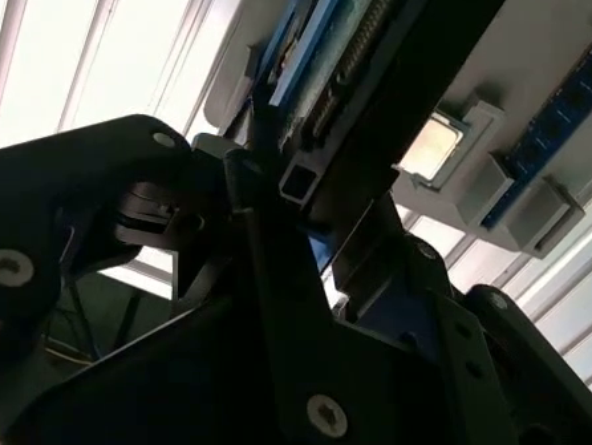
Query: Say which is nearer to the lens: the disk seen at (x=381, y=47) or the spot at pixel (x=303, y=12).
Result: Between the disk seen at (x=381, y=47) and the spot at pixel (x=303, y=12), the lens is nearest to the disk seen at (x=381, y=47).
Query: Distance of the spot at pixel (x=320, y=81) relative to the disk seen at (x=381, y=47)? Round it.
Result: Measured point to point, the disk seen at (x=381, y=47) and the spot at pixel (x=320, y=81) are 0.02 m apart.
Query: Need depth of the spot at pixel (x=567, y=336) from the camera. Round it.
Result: The spot at pixel (x=567, y=336) appears at a camera distance of 0.38 m.
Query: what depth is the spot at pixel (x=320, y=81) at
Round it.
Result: In camera coordinates, the spot at pixel (x=320, y=81) has a depth of 0.11 m.
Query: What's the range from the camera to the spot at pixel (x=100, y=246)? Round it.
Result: The scene depth at the spot at pixel (x=100, y=246) is 0.10 m.
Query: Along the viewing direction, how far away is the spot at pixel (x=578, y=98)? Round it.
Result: The estimated depth of the spot at pixel (x=578, y=98) from the camera is 0.25 m.
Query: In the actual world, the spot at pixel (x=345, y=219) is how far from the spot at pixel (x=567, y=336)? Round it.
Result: Measured point to point, the spot at pixel (x=345, y=219) and the spot at pixel (x=567, y=336) are 0.32 m apart.
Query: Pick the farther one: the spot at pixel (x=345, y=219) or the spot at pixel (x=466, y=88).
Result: Seen from the camera, of the spot at pixel (x=345, y=219) and the spot at pixel (x=466, y=88) the further one is the spot at pixel (x=466, y=88).
